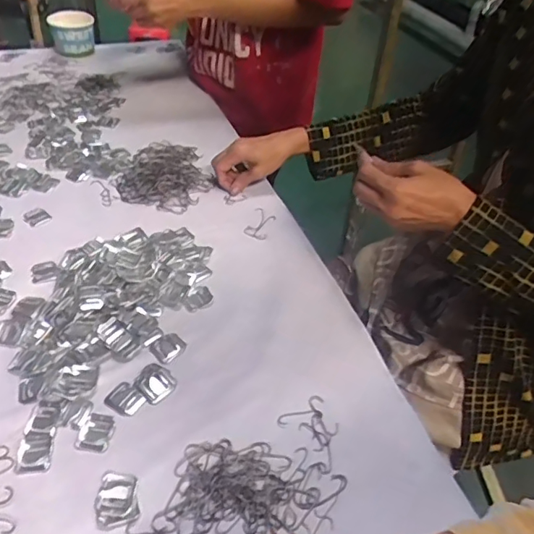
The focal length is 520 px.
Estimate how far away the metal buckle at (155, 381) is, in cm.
54.8
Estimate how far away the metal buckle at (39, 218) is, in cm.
74.3
